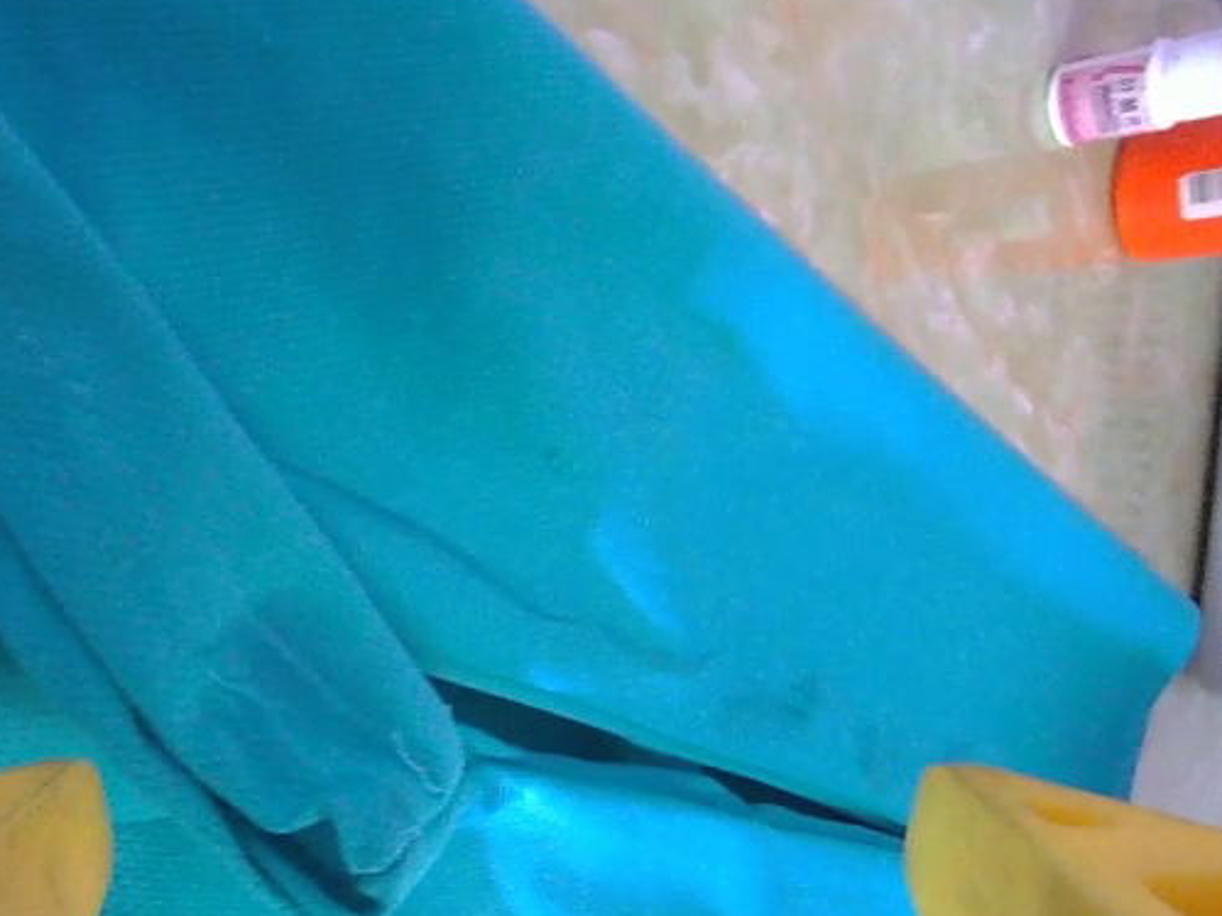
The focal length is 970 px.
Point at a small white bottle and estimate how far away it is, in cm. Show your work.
Pixel: (1154, 86)
Opposite edges: (1142, 48), (1158, 127)
Size in pixels = sqrt((1158 - 1142)^2 + (127 - 48)^2) = 81 px
Real size: about 2.6 cm
Distance from the camera = focal length * real size / size in pixels = 970 * 2.6 / 81 = 31.1 cm
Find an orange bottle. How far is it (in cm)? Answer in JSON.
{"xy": [1193, 182], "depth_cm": 34.2}
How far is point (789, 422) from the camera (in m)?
0.234
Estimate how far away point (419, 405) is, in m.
0.166
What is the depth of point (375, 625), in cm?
14.2
